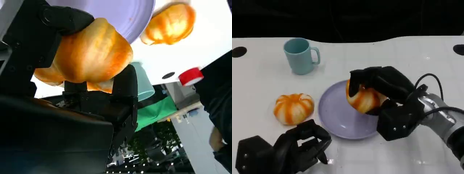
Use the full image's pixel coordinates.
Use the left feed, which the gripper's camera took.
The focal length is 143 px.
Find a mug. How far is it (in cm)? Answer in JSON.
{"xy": [142, 84], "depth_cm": 36.3}
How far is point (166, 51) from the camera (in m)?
0.392
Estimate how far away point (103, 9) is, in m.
0.211
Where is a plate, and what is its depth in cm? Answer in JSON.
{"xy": [119, 14], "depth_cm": 22.7}
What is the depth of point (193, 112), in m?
2.137
